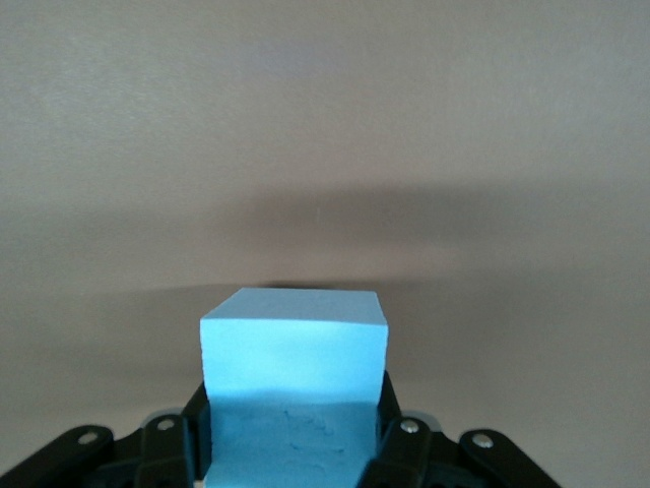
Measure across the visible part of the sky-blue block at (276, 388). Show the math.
True size ≈ 5.8 cm
Opposite edges: (206, 388), (380, 388)
Size in pixels = 380 - 206 = 174 px
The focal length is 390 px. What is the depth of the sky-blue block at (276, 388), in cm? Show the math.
Distance = focal length × true size / size in pixels = 390 × 5.8 / 174 = 13.0 cm
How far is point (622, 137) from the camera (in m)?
0.204
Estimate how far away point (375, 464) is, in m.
0.092
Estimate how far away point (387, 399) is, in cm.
13.1
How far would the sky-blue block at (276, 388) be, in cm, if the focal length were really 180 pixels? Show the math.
Distance = focal length × true size / size in pixels = 180 × 5.8 / 174 = 6.0 cm
